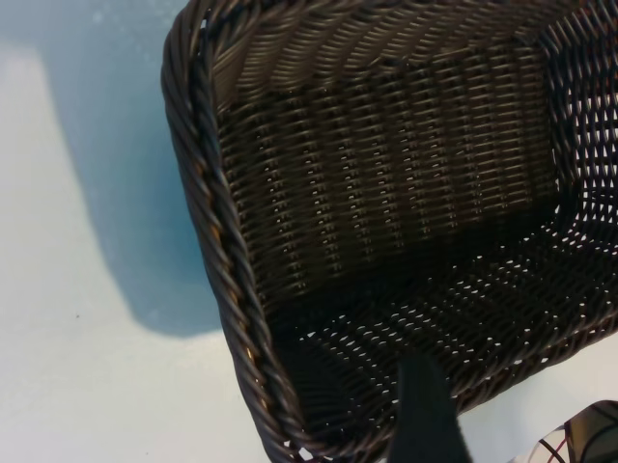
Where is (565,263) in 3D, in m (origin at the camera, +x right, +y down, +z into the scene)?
(0.152, 0.027, 0.304)

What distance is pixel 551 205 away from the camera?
33.5 cm

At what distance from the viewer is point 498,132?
1.024 feet

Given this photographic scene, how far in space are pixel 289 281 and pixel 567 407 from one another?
1.037 feet

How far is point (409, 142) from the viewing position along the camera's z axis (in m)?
0.29

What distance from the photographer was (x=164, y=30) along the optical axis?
0.770 ft

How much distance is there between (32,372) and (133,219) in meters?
0.09

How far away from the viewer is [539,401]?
1.373 feet

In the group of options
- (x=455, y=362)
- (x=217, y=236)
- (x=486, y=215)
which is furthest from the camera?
(x=486, y=215)

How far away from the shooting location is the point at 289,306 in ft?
0.91

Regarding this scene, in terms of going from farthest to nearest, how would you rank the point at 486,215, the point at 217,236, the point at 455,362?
1. the point at 486,215
2. the point at 455,362
3. the point at 217,236

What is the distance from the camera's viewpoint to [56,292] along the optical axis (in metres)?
0.23

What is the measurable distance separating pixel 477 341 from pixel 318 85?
0.505ft

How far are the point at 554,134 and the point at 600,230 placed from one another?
0.07 m

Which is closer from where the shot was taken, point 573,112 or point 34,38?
point 34,38

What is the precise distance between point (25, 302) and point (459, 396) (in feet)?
0.66

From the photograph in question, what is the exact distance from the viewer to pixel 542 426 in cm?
42.7

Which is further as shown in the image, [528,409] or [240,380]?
[528,409]

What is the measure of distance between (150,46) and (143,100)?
2.5cm

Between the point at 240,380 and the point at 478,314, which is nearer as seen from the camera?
the point at 240,380

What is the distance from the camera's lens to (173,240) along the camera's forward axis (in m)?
0.26

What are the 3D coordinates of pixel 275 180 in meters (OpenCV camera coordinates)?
(-0.020, -0.020, 0.262)

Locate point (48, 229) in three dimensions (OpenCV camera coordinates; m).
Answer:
(-0.120, 0.005, 0.228)
